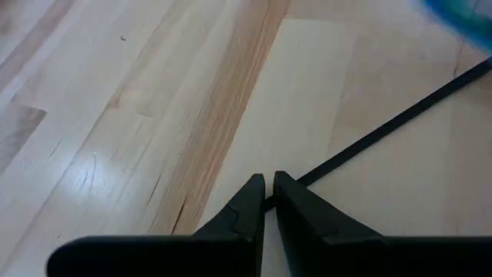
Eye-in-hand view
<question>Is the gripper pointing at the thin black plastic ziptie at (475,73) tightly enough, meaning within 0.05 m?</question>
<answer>No</answer>
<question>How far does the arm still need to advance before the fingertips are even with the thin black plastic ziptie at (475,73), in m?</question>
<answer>0.030</answer>
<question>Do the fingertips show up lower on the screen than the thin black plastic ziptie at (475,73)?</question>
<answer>Yes</answer>
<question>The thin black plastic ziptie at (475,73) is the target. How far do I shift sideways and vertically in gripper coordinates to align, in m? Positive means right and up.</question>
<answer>0.103, 0.045</answer>
